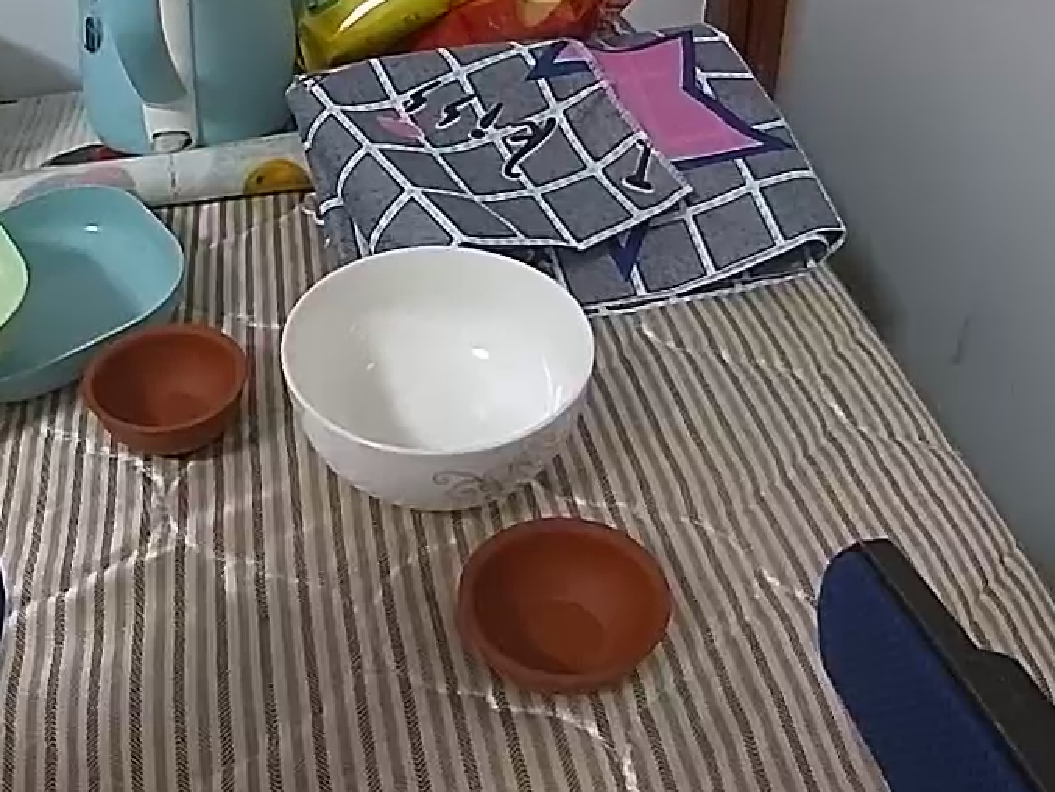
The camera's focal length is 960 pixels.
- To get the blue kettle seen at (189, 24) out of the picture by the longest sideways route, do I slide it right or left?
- Right
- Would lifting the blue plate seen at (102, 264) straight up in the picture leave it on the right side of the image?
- No
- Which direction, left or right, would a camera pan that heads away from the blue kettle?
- Right
